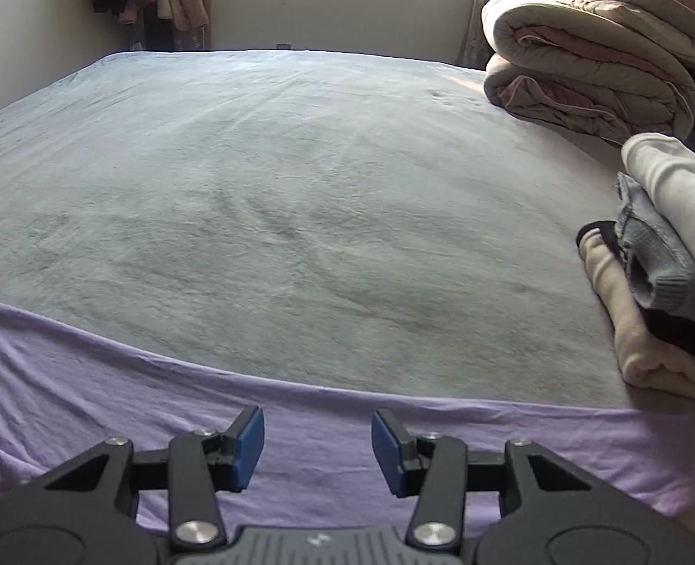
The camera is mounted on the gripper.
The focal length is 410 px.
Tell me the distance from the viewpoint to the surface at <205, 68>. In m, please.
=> 0.99
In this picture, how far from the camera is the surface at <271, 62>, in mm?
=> 1021
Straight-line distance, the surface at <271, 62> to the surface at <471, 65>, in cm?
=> 133
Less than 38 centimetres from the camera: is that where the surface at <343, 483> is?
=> yes
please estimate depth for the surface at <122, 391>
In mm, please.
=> 204
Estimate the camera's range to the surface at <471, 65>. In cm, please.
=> 187
